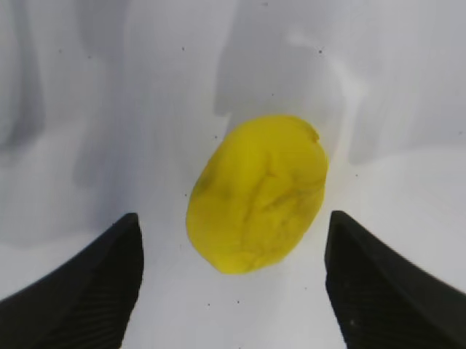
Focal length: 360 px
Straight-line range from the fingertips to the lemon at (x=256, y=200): 2.0 cm.
